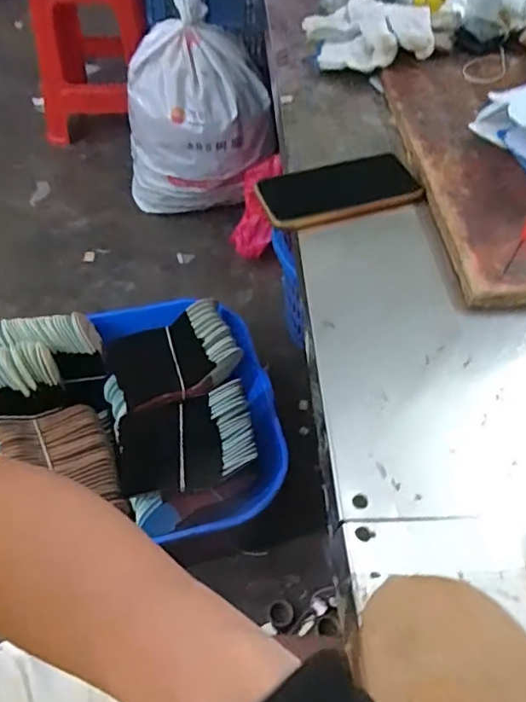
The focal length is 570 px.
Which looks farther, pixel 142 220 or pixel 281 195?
pixel 142 220

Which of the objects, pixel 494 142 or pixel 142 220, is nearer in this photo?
pixel 494 142

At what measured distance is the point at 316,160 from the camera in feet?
2.01

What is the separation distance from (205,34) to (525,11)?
93.2 centimetres

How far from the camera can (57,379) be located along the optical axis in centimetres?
109.3

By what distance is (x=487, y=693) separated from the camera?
29.9 cm

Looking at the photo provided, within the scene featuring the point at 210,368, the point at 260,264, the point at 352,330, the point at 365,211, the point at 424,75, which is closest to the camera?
the point at 352,330

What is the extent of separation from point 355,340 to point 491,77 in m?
0.46

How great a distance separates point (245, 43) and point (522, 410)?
4.671 feet

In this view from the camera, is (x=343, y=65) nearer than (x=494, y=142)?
No

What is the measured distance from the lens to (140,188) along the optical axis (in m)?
1.66

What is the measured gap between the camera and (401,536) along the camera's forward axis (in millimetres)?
359

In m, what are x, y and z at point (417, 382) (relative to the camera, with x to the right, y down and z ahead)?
(0.122, 0.025, 0.444)

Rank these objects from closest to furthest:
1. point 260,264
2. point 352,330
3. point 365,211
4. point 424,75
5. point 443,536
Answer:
point 443,536 → point 352,330 → point 365,211 → point 424,75 → point 260,264

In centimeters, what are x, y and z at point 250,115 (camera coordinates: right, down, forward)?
(-3.1, -57.5, 140.6)

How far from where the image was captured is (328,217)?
0.56 metres

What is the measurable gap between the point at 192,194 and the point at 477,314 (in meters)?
1.23

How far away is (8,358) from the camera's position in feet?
3.41

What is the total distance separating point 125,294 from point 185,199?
335mm

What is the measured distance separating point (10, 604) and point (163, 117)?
1.36 metres

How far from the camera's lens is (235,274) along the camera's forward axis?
151.0 centimetres

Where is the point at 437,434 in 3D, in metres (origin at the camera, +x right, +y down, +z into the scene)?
(0.128, 0.061, 0.411)

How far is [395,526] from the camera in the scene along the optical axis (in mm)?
364
